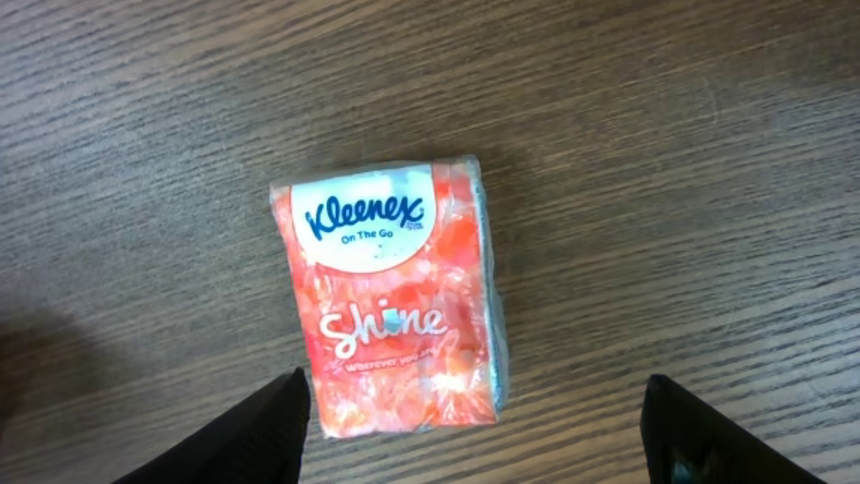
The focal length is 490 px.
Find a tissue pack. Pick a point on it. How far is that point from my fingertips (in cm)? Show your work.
Where the fingertips would meet: at (473, 397), depth ≈ 9.5 cm
Tissue pack: at (393, 303), depth ≈ 12.7 cm
Forward = object depth - fingertip depth = 12.7 - 9.5 = 3.2 cm
Right of the fingertips ≈ -2.1 cm
Down from the fingertips ≈ -1.3 cm
Straight-line distance = sqrt(forward^2 + right^2 + down^2) = sqrt(3.2^2 + (-2.1)^2 + (-1.3)^2) = 4.0 cm
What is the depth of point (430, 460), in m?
0.17
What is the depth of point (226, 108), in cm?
14.4
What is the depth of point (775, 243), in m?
0.15
